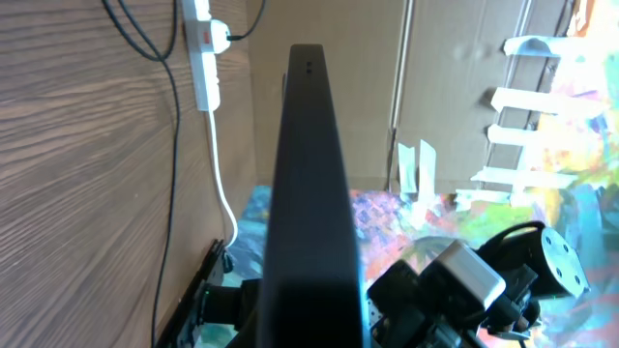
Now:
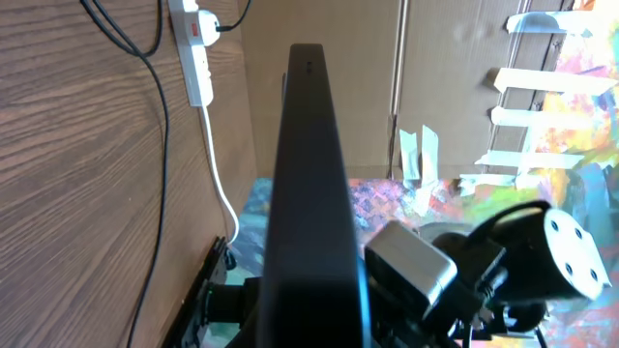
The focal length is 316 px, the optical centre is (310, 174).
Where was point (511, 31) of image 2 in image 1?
[508, 53]
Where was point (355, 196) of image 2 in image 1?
[352, 207]
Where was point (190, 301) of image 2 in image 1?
[187, 300]
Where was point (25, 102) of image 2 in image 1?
[50, 97]
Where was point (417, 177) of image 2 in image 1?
[414, 190]
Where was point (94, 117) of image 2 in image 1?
[109, 114]
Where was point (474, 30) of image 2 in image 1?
[473, 50]
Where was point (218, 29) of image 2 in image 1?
[228, 38]
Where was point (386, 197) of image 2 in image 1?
[383, 209]
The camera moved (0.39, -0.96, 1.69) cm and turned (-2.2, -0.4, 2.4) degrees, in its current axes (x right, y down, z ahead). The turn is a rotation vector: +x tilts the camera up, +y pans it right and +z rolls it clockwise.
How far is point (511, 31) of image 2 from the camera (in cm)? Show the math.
Match in image 1: (508, 53)
Lens distortion: small
Corrected for the turn = (508, 53) rotated by (2.2, 0.4, -2.4) degrees = (509, 30)
Disparity in x = 509 − 511 = -2 px, too small to triangulate
Estimated depth ≈ 80.8 cm
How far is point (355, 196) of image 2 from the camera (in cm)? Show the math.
Match in image 1: (352, 207)
Lens distortion: small
Corrected for the turn = (352, 207) rotated by (2.2, 0.4, -2.4) degrees = (355, 193)
Disparity in y = 193 − 196 = -3 px, too small to triangulate
Estimated depth ≈ 107.7 cm
